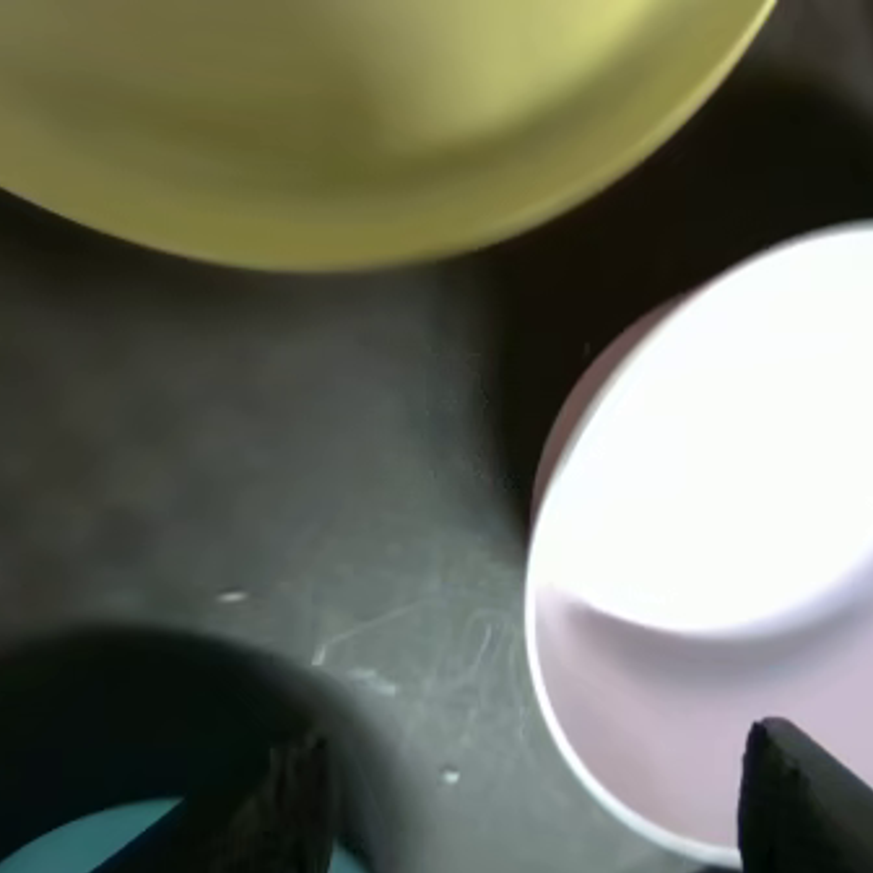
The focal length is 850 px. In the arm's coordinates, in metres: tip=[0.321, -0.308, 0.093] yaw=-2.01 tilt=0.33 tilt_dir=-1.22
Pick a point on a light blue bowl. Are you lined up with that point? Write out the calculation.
Light blue bowl: at (100, 832)
Spot straight below the gripper: (419, 529)
Error right in the image ≈ -0.070 m
Error up in the image ≈ -0.062 m
Image right, in the arm's axes = (cos(yaw), sin(yaw)) = (cos(-2.01), sin(-2.01)) = (-0.425, -0.905)
Image up, in the arm's axes = (-sin(yaw), cos(yaw)) = (0.905, -0.425)
Move = error right × image right + error up × image up = -0.070 × (-0.425, -0.905) + (-0.062) × (0.905, -0.425) = (-0.026, 0.090) m
New position = tip + move = (0.321, -0.308) + (-0.026, 0.090) = (0.295, -0.218) m
Distance to move = √((-0.026)² + 0.090²) = 0.094 m
Lined up (within 0.02 m)? 0.094 ≥ 0.02, so no
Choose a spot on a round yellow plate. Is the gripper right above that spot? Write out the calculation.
Round yellow plate: at (274, 133)
Spot straight below the gripper: (419, 529)
Error right in the image ≈ -0.026 m
Error up in the image ≈ 0.081 m
Image right, in the arm's axes = (cos(yaw), sin(yaw)) = (cos(-2.01), sin(-2.01)) = (-0.425, -0.905)
Image up, in the arm's axes = (-sin(yaw), cos(yaw)) = (0.905, -0.425)
Move = error right × image right + error up × image up = -0.026 × (-0.425, -0.905) + 0.081 × (0.905, -0.425) = (0.084, -0.011) m
New position = tip + move = (0.321, -0.308) + (0.084, -0.011) = (0.405, -0.319) m
Distance to move = √(0.084² + (-0.011)²) = 0.085 m
Lined up (within 0.02 m)? 0.085 ≥ 0.02, so no
